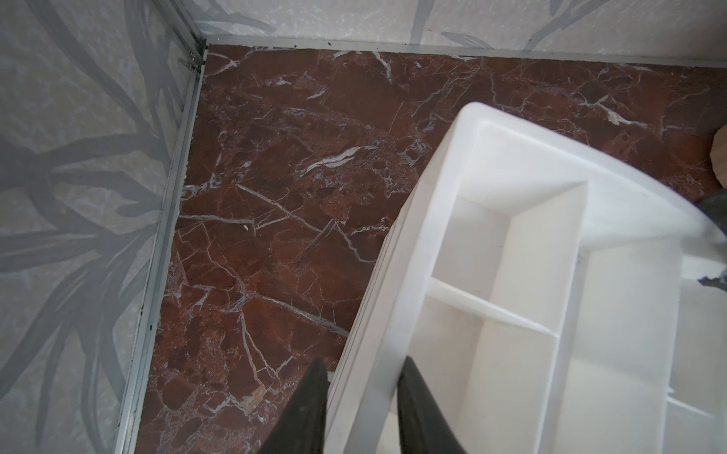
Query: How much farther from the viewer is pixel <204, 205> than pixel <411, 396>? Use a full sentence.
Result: The range offset of pixel <204, 205> beyond pixel <411, 396> is 29.1 centimetres.
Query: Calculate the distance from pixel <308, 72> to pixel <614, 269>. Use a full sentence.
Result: A straight line from pixel <308, 72> to pixel <614, 269> would be 44.1 centimetres long.
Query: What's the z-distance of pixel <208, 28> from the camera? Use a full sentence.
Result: From the lens, pixel <208, 28> is about 43.8 centimetres away.
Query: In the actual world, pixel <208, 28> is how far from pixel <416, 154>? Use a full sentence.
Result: Going straight from pixel <208, 28> to pixel <416, 154> covers 41.3 centimetres.
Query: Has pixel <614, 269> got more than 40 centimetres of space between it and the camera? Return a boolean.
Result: False
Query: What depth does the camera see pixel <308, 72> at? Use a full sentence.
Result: From the viewpoint of this photo, pixel <308, 72> is 41.8 centimetres away.
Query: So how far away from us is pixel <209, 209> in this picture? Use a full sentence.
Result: The distance from the camera to pixel <209, 209> is 36.4 centimetres.
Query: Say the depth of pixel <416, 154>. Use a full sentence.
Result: Pixel <416, 154> appears at a camera distance of 39.2 centimetres.
